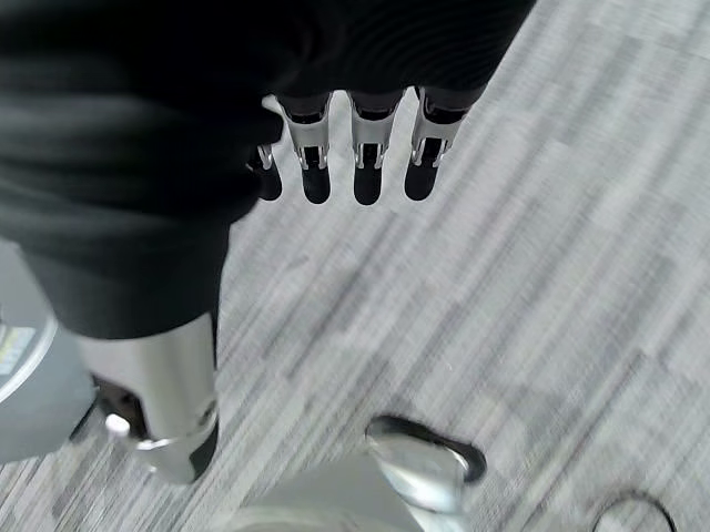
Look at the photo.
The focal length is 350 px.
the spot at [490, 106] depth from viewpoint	610 millimetres
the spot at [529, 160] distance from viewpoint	579 millimetres
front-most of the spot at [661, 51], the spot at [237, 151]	the spot at [237, 151]
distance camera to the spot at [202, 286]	69 millimetres
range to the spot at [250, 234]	711 millimetres
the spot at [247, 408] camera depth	647 millimetres
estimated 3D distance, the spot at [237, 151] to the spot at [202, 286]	27 millimetres
